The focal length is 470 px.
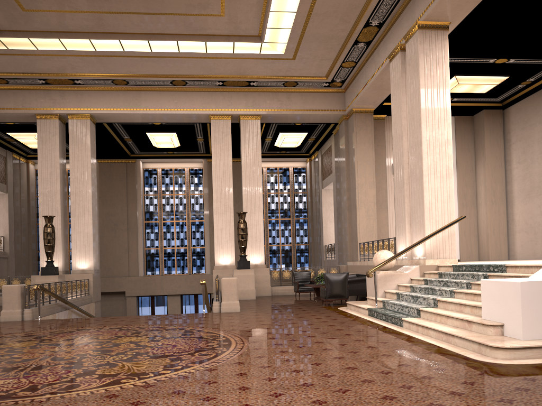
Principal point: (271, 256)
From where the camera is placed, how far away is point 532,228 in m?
15.3

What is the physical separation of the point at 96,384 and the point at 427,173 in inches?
327

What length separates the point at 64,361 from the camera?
18.6 feet

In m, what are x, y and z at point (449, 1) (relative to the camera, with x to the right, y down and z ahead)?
(3.65, -5.21, 9.53)

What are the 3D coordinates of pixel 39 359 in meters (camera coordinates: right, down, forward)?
(-2.91, 1.29, 5.86)

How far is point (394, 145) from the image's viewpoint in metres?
11.9

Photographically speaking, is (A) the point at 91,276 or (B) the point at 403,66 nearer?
(B) the point at 403,66

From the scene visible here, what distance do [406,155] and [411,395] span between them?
339 inches

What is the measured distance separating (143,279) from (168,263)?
5.37ft

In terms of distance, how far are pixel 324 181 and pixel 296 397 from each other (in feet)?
59.2

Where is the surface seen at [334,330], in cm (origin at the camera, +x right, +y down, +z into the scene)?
(101, 119, 747)

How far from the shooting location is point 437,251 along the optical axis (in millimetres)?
10263

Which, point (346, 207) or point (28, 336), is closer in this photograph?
point (28, 336)

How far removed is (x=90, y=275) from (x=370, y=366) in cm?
1271

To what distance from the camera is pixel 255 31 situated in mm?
12704

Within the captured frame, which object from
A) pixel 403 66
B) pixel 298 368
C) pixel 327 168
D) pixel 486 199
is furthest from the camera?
pixel 327 168

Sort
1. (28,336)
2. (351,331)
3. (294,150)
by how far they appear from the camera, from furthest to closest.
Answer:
(294,150) → (28,336) → (351,331)

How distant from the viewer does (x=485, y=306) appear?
5.99m

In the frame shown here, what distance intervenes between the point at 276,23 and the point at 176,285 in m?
13.4

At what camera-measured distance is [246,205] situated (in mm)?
16304

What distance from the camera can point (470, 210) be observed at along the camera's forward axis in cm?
1716

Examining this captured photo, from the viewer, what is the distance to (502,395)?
3706 mm

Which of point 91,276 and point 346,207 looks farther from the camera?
point 346,207
